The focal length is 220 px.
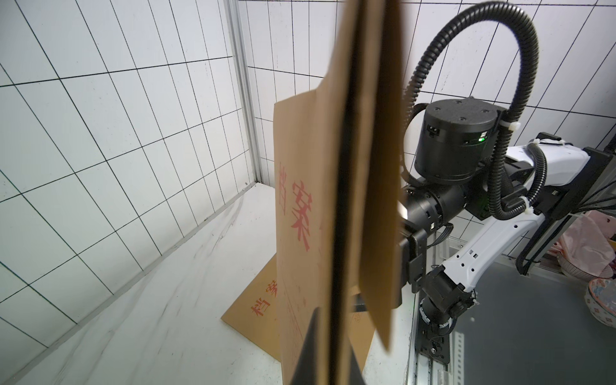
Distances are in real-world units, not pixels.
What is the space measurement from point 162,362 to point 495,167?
2.140ft

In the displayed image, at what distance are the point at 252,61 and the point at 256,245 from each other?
570mm

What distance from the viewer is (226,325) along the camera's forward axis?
19.85 inches

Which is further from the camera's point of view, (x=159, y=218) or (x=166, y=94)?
(x=159, y=218)

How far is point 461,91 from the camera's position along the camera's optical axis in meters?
0.525

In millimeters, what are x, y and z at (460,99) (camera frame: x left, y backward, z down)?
(-142, -217, -88)

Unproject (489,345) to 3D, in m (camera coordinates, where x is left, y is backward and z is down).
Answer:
(-0.389, -0.493, 0.326)

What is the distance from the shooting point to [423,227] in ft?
0.661

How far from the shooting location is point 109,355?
0.452 meters

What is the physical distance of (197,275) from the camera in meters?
0.596

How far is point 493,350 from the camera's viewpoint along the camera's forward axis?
48.6cm

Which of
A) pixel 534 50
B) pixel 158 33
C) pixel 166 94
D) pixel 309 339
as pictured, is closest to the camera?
pixel 309 339

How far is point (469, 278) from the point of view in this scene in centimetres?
43.0

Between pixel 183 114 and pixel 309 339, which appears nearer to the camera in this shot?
pixel 309 339

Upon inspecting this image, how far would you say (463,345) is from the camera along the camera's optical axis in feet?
1.610

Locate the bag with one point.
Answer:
(300, 206)

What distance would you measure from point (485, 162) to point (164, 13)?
708mm

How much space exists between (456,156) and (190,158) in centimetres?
71.7
